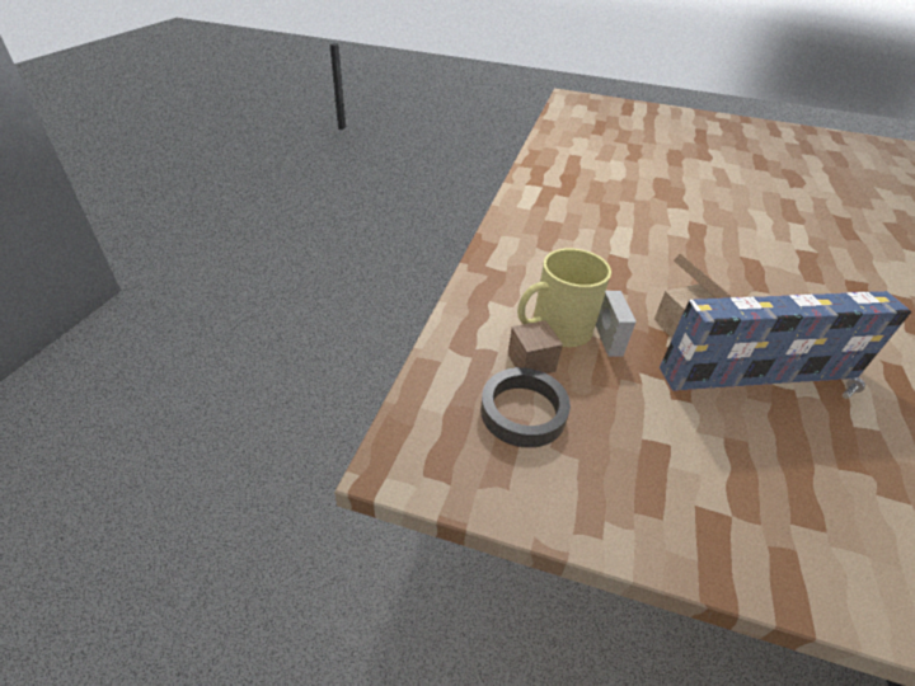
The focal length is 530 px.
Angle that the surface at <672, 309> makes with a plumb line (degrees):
1°
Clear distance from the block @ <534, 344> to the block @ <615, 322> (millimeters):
79 mm
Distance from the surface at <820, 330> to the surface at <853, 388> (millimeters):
107 mm
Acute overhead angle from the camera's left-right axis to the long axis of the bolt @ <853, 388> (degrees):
39°
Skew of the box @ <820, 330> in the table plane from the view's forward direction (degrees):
80°
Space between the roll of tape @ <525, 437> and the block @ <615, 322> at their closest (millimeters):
108 mm
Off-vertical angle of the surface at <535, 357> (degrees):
0°
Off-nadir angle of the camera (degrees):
48°
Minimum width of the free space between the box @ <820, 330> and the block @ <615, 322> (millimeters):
46 mm
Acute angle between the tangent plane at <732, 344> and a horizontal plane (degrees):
90°
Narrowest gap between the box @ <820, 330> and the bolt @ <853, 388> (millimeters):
9 mm
